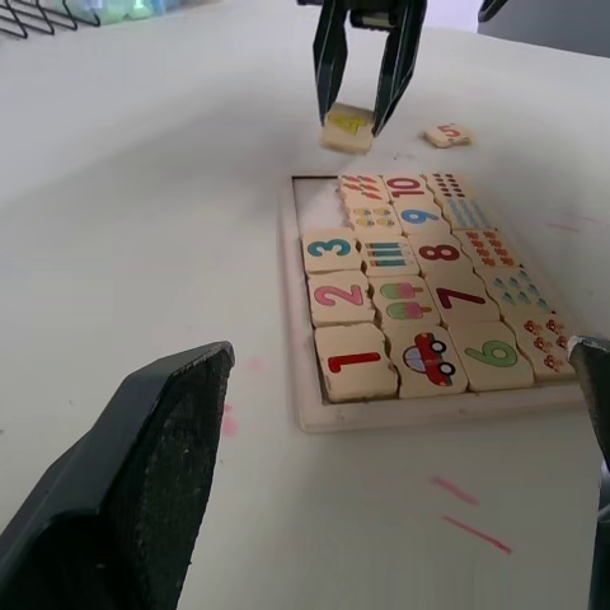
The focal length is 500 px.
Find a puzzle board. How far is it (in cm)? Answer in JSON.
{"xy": [447, 329], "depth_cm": 21.5}
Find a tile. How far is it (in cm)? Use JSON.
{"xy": [496, 365], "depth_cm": 20.0}
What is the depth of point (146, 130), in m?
0.355
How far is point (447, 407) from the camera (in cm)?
18.4
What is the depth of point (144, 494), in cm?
6.2
